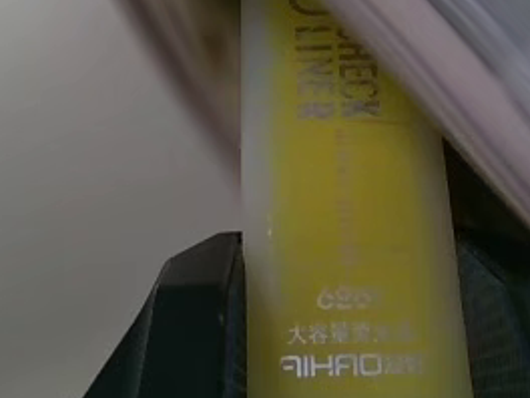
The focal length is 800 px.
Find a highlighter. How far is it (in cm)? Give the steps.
Location: (352, 318)
Edge pixels: (246, 213), (451, 208)
Size in pixels = sqrt((451 - 246)**2 + (213 - 208)**2) = 205 px
Real size ~ 2.2 cm
Distance = focal length * real size / size in pixels = 800 * 2.2 / 205 = 8.6 cm
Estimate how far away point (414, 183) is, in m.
0.09
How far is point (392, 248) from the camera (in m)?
0.09
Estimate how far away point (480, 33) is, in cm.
8.8
